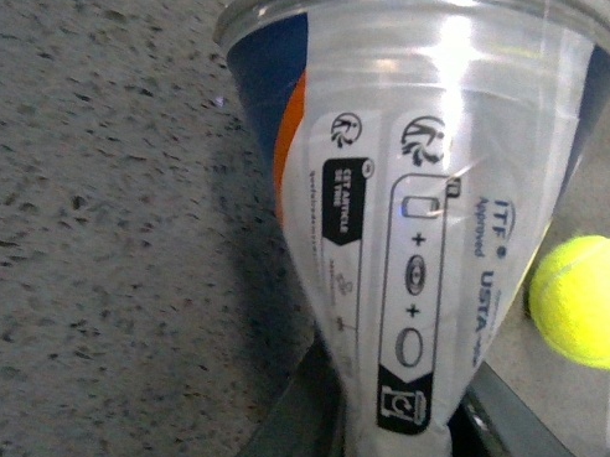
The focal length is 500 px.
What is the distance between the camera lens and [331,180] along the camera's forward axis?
0.220 ft

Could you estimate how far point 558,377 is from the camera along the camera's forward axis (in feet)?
0.975

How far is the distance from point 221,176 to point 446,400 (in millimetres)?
78

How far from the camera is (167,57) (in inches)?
4.42

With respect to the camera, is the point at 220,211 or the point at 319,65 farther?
the point at 220,211

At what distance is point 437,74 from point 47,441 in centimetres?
9.6

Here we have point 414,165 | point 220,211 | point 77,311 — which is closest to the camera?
point 414,165

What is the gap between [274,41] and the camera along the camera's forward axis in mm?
73

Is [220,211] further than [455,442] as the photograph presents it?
Yes

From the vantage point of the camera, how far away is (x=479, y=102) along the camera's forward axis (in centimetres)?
6.4

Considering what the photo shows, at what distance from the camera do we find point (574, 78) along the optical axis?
0.228 feet

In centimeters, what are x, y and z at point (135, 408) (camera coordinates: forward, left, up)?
(10.9, 3.6, -3.9)

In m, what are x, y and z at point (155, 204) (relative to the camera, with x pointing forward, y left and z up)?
(0.111, 0.033, 0.005)

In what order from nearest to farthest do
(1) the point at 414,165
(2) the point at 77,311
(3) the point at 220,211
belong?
(1) the point at 414,165, (2) the point at 77,311, (3) the point at 220,211

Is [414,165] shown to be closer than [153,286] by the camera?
Yes

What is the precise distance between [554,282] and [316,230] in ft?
0.693

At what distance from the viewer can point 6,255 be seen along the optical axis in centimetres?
9.2

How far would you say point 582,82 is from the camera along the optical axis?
0.231 feet

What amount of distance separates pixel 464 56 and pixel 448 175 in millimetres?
16

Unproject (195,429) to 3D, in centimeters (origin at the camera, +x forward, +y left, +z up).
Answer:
(11.9, 2.6, -4.8)

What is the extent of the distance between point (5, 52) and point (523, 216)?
9.3 cm

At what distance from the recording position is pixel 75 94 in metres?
0.099

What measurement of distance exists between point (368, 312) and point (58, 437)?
2.84 inches
